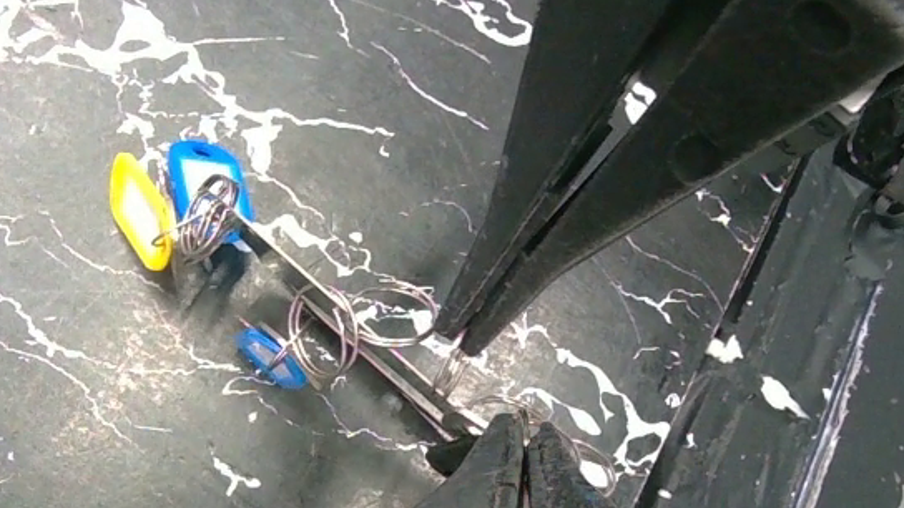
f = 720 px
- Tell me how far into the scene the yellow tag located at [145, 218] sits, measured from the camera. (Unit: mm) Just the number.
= 220
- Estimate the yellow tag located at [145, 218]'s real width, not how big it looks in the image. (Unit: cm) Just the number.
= 1.7
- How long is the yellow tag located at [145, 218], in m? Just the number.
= 0.033
